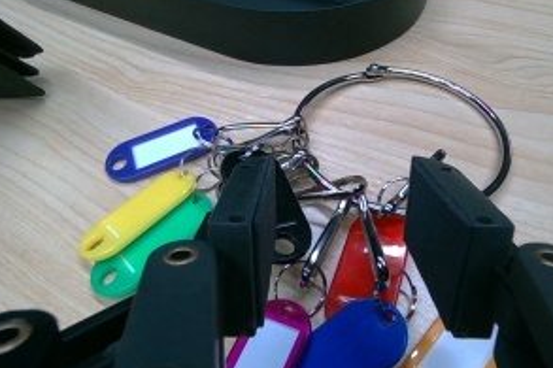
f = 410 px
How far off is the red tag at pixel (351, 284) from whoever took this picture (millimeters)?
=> 129 mm.
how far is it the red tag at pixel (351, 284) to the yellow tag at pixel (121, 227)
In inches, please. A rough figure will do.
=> 3 in.
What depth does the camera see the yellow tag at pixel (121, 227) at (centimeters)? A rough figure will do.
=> 14 cm.
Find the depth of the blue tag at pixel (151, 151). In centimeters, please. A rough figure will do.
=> 17 cm.
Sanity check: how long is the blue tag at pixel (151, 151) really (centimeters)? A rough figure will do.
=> 5 cm.
